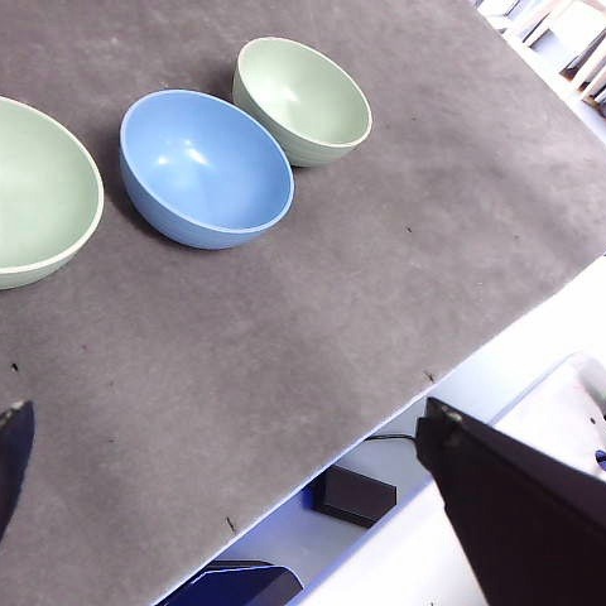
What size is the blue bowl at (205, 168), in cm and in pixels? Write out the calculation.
Physical size ~ 13.5 cm
Edges: (120, 169), (291, 169)
Size in pixels = 291 - 120 = 171 px
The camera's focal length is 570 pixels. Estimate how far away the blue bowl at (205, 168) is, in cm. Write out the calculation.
Distance = focal length * physical size / size in pixels = 570 * 13.5 / 171 = 45.0 cm
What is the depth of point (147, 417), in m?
0.360
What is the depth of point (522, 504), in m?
0.086
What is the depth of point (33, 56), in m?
0.484
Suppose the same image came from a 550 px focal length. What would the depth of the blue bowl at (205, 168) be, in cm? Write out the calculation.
Distance = focal length * physical size / size in pixels = 550 * 13.5 / 171 = 43.4 cm
